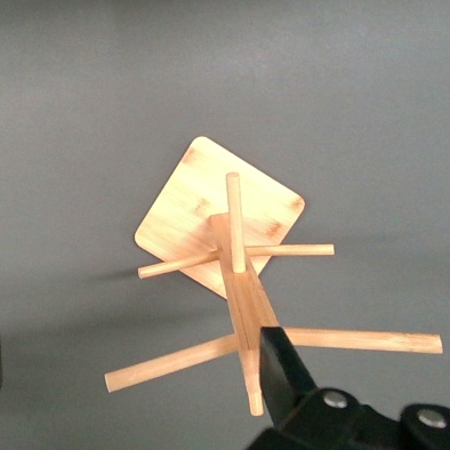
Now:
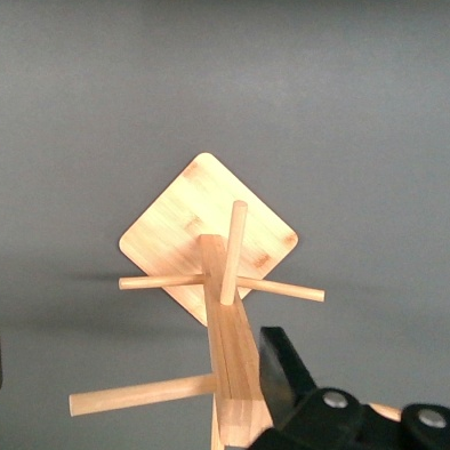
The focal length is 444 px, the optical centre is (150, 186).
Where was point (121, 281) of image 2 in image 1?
[140, 271]
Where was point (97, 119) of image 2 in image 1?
[91, 125]
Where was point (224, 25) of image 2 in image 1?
[194, 12]
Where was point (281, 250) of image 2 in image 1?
[290, 216]
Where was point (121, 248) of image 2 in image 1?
[137, 242]
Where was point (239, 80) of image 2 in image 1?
[218, 61]
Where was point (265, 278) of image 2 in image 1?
[279, 244]
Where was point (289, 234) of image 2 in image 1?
[295, 199]
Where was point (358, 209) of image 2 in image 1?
[357, 162]
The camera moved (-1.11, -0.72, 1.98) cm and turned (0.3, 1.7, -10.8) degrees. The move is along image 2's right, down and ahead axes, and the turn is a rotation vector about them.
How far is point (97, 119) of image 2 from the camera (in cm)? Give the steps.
Match in image 1: (91, 125)
Lens distortion: small
With the camera's turn undone = (91, 125) rotated by (-0.3, -1.7, 10.8) degrees = (90, 116)
Disparity in x = 90 - 97 = -7 px, too small to triangulate
Depth by eye ≈ 54.1 cm
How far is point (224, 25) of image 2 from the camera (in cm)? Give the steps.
Match in image 1: (194, 12)
Lens distortion: small
With the camera's turn undone = (194, 12) rotated by (-0.3, -1.7, 10.8) degrees = (212, 25)
Disparity in x = 212 - 224 = -12 px
Pixels from centre = 212 - 150 = 62 px
Depth = (focal length · move right - pixels from centre · move ahead) / disparity = (444 · (-1.11) - 62 · 1.98) / (-12) = (-492.84 - 122.76) / (-12) = -615.6 / (-12) = 51.3 cm
